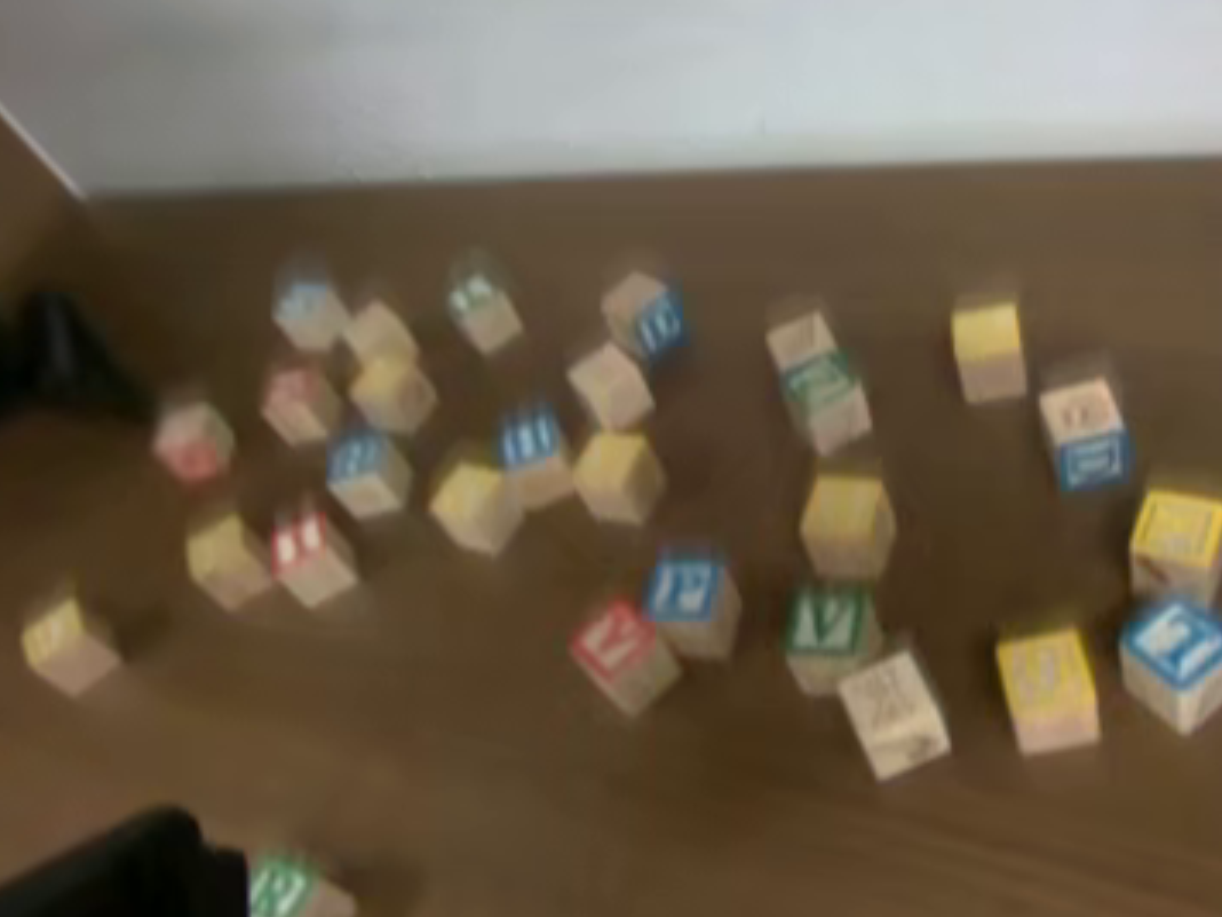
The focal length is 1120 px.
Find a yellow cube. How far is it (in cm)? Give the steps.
Pixel: (1182, 534)
Endpoints: (1172, 591), (1187, 492)
Size in pixels = √((1187 − 1172)² + (591 − 492)²) = 100 px
Physical size ≈ 3.9 cm
Distance from the camera = focal length × physical size / size in pixels = 1120 × 3.9 / 100 = 43.7 cm
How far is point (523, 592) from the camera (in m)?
0.548
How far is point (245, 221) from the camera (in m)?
0.914
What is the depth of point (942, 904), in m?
0.391
